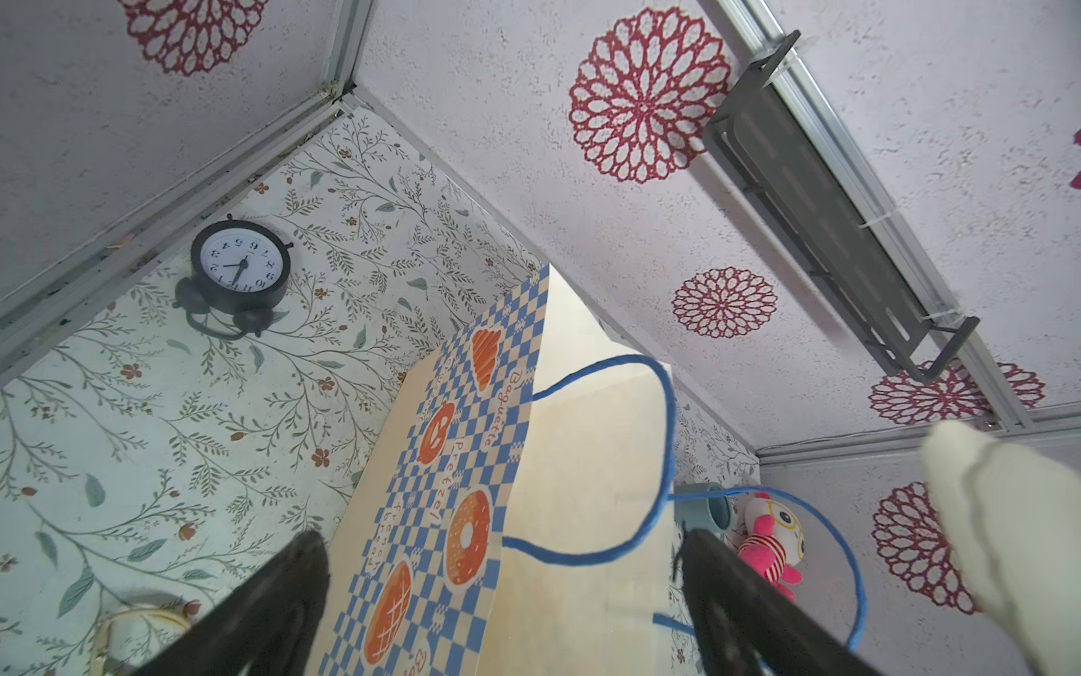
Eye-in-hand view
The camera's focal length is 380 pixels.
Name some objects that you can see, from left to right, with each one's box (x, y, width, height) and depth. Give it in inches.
- black alarm clock: [173, 216, 120, 124], 15.5 in
- pink plush toy: [738, 492, 67, 110], 27.6 in
- white plush object: [744, 492, 61, 74], 28.4 in

